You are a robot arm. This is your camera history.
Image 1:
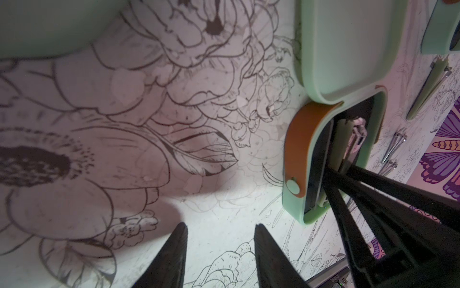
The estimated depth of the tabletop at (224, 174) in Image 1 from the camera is 10.4 cm.
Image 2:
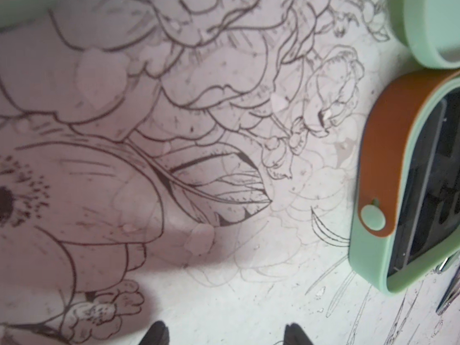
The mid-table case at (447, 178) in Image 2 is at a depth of 15.0 cm.
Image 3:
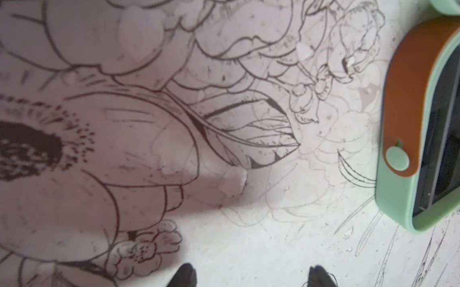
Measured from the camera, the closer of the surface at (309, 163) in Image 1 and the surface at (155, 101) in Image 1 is the surface at (155, 101) in Image 1.
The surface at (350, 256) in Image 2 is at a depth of 14.7 cm.
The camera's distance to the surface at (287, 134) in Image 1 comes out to 12.0 cm.
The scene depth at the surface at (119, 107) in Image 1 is 6.4 cm.
